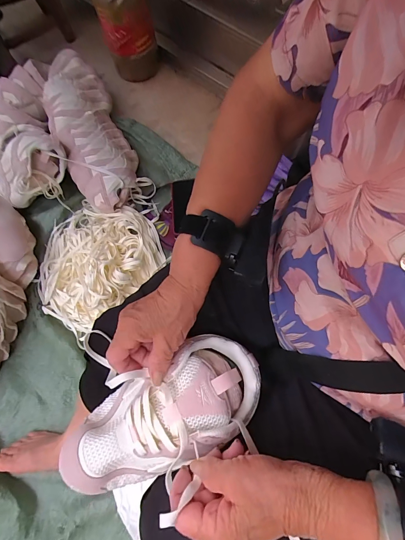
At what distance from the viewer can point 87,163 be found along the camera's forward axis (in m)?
0.74

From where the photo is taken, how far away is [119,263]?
0.75 meters

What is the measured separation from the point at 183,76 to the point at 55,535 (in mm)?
1307

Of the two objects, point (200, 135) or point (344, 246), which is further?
point (200, 135)

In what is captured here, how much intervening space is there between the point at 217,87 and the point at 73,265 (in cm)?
79.8

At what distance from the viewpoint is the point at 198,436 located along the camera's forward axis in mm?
282

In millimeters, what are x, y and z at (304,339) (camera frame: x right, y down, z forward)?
(108, 73, 314)

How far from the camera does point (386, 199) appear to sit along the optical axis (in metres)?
0.18

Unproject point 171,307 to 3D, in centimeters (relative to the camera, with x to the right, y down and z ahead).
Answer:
(-2.9, 3.5, 28.1)

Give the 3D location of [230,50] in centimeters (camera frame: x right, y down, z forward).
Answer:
(9.3, -73.4, 99.3)

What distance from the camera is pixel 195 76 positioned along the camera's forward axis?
1.06m

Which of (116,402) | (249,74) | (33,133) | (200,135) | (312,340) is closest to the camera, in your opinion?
(249,74)

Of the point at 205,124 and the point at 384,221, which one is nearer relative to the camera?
the point at 384,221

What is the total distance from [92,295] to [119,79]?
83.9cm

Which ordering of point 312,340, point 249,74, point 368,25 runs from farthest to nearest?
point 312,340
point 249,74
point 368,25

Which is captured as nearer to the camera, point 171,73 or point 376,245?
point 376,245

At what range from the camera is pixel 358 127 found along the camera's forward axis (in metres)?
0.19

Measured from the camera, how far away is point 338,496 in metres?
0.20

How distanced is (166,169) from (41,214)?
14.83 inches

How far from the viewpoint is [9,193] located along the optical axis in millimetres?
761

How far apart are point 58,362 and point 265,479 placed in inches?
23.54

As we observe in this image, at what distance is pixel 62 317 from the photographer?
28.42 inches

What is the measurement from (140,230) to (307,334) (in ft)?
1.79
